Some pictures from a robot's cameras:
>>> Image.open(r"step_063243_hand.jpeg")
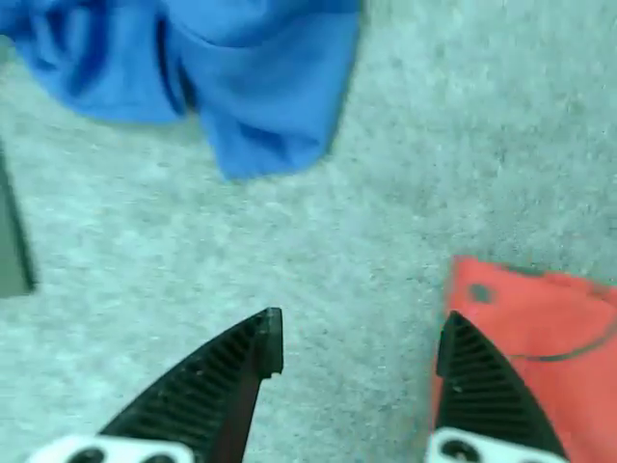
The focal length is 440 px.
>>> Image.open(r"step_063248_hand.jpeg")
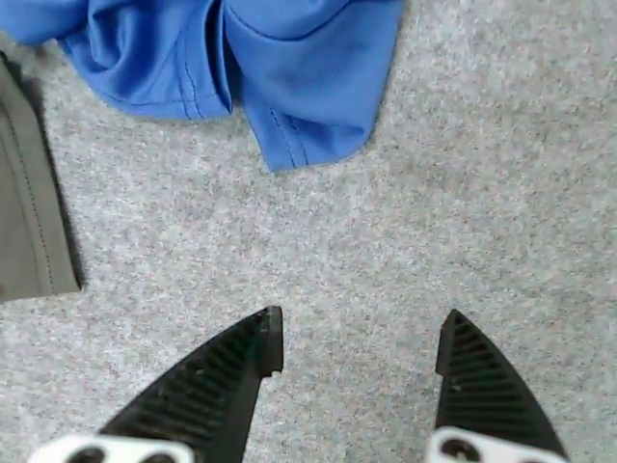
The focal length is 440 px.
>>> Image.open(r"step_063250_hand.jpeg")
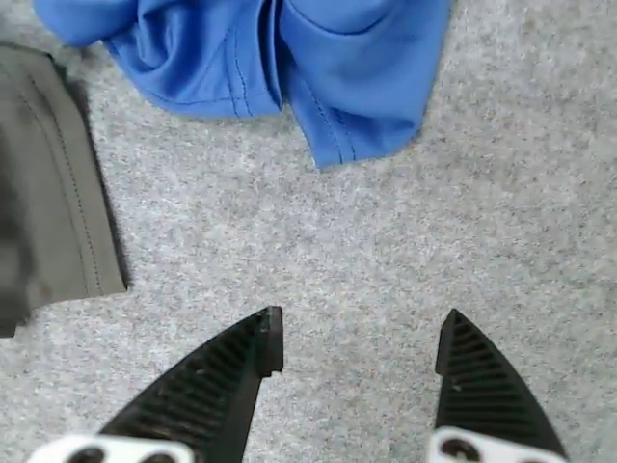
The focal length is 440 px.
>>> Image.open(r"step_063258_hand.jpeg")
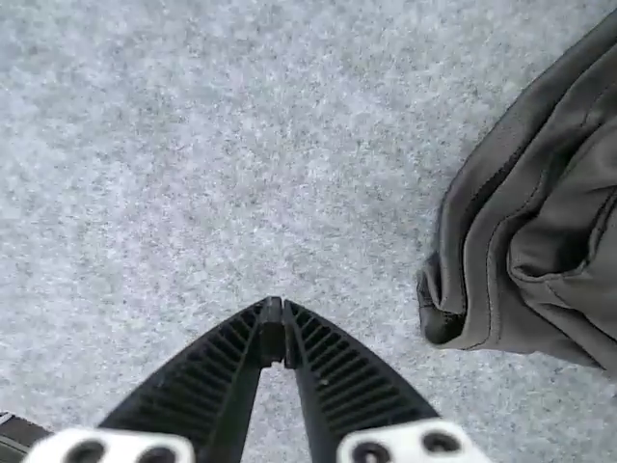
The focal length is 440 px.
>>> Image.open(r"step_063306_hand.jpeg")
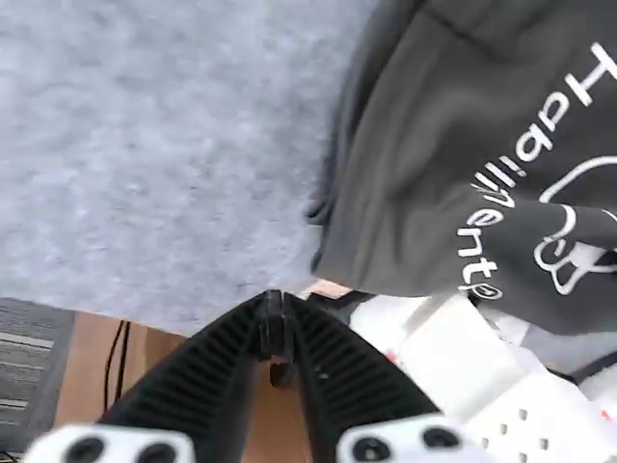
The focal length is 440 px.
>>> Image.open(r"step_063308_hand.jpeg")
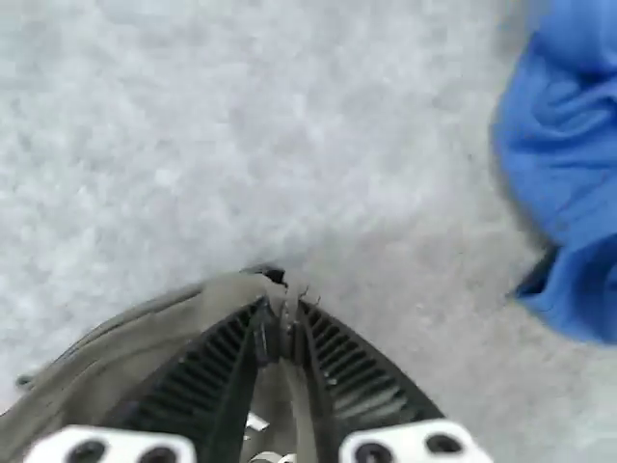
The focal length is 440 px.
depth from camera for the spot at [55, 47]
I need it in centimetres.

Around 15.4 centimeters.

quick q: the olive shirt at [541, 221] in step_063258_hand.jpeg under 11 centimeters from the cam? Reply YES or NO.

NO

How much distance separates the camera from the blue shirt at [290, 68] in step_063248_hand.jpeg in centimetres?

The camera is 15.2 centimeters from the blue shirt at [290, 68] in step_063248_hand.jpeg.

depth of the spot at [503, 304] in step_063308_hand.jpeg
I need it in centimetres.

It's 20.0 centimeters away.

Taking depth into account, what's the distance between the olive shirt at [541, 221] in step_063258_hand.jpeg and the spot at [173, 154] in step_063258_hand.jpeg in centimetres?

Best guess: 14.7 centimeters.

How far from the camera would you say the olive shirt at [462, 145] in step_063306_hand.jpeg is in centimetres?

The olive shirt at [462, 145] in step_063306_hand.jpeg sits about 17.4 centimeters away.

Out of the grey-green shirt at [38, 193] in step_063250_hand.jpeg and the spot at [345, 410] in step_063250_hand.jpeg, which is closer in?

The grey-green shirt at [38, 193] in step_063250_hand.jpeg is nearer the lens.

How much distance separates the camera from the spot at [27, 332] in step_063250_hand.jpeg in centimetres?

Approximately 22.5 centimeters.

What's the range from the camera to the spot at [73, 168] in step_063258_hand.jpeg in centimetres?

Somewhere near 16.9 centimeters.

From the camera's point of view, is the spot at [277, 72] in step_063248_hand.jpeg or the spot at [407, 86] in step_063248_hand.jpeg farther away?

The spot at [407, 86] in step_063248_hand.jpeg, I'd say.

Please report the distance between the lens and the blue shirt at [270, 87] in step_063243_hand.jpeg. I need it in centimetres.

The blue shirt at [270, 87] in step_063243_hand.jpeg sits about 15.9 centimeters away.

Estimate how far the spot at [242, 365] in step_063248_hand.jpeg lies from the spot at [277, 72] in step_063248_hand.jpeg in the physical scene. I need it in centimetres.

About 10.0 centimeters apart.

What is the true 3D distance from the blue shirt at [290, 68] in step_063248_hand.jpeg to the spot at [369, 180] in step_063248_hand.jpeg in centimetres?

About 6.5 centimeters.

